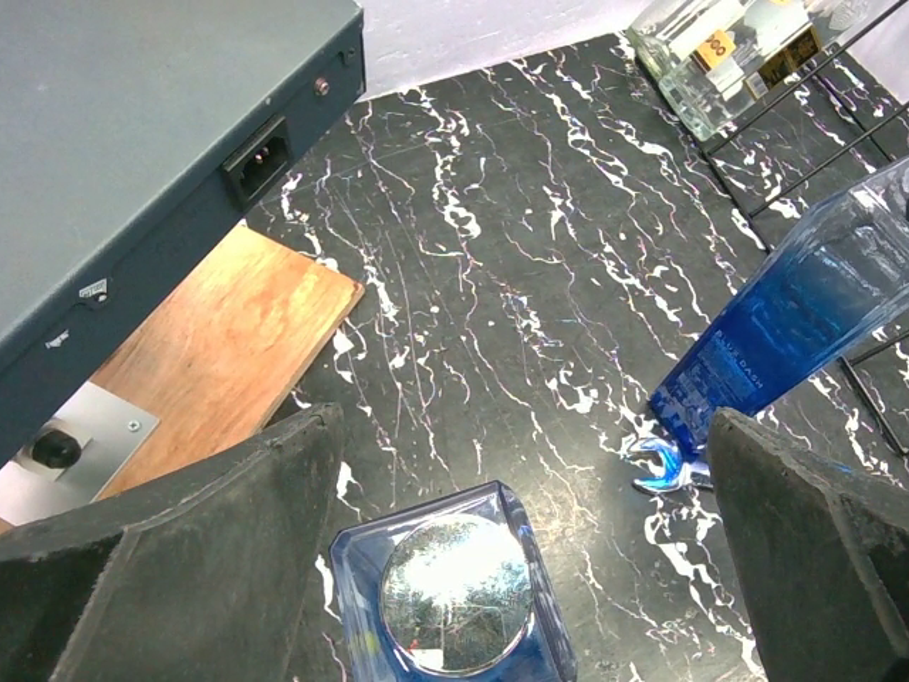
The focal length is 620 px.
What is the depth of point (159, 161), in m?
0.191
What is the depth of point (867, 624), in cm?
8.1
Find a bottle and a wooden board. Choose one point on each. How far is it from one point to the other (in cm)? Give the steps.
Bottle: pixel (859, 262), depth ≈ 26.2 cm
Wooden board: pixel (206, 365), depth ≈ 46.2 cm
Difference in the image plane ≈ 39.1 cm
Depth difference = 46.2 - 26.2 = 20.0 cm
Distance = √(difference in the image plane² + depth difference²) = √(39.1² + 20.0²) = 43.9 cm
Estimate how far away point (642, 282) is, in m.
0.553
